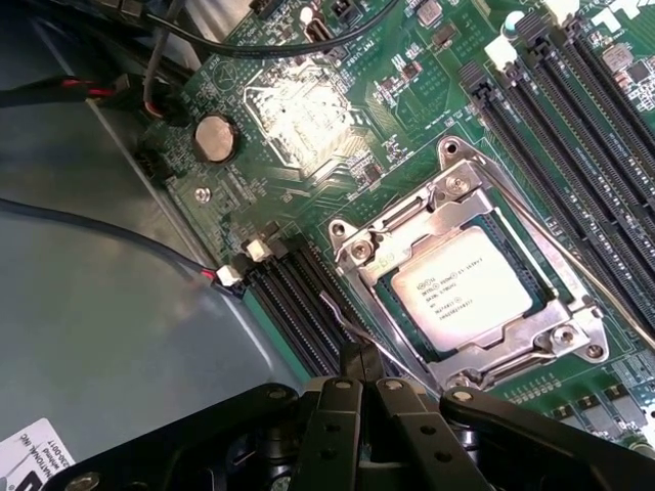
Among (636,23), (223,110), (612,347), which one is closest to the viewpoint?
(636,23)

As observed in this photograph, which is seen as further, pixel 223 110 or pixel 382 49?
pixel 223 110

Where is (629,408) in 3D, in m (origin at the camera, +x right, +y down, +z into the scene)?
(0.112, 0.059, 0.148)

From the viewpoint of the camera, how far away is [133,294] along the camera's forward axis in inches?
6.13

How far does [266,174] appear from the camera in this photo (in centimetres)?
18.1

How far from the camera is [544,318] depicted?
0.490ft

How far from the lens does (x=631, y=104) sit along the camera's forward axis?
12.8 cm

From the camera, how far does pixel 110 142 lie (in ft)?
0.628

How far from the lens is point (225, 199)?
0.628 feet

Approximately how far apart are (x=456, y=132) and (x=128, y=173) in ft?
0.490

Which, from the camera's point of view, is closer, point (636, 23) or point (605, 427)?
point (636, 23)

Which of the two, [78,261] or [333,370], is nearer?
[78,261]

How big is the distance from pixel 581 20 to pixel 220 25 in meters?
0.150

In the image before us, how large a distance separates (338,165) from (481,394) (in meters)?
0.104

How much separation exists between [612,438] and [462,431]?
98 mm

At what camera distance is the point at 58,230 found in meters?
0.145

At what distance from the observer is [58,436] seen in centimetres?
11.0

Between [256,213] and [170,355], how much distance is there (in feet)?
0.236

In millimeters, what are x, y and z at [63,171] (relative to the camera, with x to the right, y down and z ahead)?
(-106, -32, 160)

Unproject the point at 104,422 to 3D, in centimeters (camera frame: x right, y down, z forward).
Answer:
(-6.7, 5.3, 12.1)

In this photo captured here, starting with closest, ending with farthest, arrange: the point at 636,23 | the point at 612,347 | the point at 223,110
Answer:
the point at 636,23, the point at 612,347, the point at 223,110

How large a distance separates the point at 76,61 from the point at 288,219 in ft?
0.446

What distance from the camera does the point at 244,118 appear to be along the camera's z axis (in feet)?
0.588
